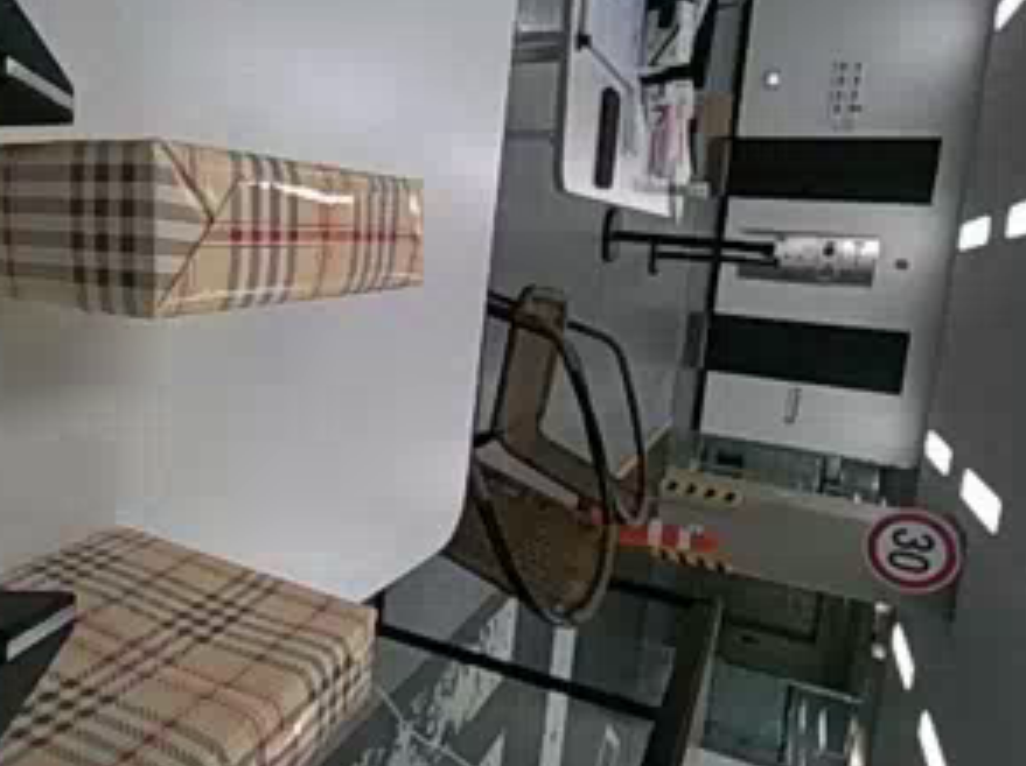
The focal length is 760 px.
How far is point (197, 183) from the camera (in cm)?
13.3
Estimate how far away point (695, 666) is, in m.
1.451
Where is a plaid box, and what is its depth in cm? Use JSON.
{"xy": [148, 229], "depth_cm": 12.8}
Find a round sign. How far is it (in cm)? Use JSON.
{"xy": [912, 540], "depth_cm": 401.8}
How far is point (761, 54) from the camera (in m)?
8.940
